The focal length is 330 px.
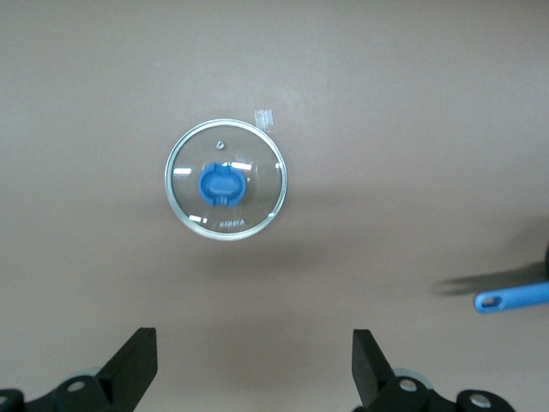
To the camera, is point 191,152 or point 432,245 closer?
point 191,152

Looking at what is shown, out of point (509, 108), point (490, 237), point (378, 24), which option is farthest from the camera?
point (490, 237)

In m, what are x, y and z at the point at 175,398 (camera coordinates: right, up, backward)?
(-0.167, -0.310, -0.541)

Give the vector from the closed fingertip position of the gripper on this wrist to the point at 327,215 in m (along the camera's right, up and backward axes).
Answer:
(0.084, 0.054, -0.329)

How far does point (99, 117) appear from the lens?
0.45 m

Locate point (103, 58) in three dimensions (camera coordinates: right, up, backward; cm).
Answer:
(-23.1, 20.1, -43.8)

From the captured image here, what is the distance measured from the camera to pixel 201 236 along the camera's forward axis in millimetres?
490

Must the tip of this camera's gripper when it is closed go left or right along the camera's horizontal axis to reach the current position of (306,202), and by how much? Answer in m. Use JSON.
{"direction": "right", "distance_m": 0.053}

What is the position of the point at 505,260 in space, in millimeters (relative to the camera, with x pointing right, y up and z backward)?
(361, -80, -520)

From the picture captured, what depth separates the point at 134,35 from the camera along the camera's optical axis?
434 mm

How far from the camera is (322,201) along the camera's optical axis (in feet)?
1.60

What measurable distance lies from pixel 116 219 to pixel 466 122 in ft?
1.72

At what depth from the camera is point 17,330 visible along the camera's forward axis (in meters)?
0.51

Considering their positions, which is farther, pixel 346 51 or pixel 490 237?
pixel 490 237

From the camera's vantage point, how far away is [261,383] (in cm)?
54.2

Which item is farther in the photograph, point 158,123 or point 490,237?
point 490,237

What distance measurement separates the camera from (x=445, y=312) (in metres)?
0.53

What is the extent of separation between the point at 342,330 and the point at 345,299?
5.2 centimetres

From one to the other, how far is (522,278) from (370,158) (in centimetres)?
32.2

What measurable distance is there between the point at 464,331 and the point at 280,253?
33.4cm

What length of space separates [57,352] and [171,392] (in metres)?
0.19

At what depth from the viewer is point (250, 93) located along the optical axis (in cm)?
45.5

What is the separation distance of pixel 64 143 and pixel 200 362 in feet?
1.26

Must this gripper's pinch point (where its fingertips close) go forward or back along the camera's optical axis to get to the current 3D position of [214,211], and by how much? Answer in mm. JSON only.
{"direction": "forward", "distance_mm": 319}

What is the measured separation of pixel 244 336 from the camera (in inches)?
20.65

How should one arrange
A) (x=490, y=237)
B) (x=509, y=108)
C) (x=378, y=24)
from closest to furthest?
(x=378, y=24)
(x=509, y=108)
(x=490, y=237)

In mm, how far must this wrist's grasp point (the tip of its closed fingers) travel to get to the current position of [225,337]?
392
